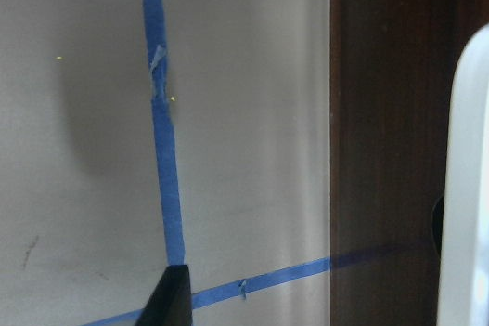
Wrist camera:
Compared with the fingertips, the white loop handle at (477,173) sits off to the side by 4 centimetres to the right.
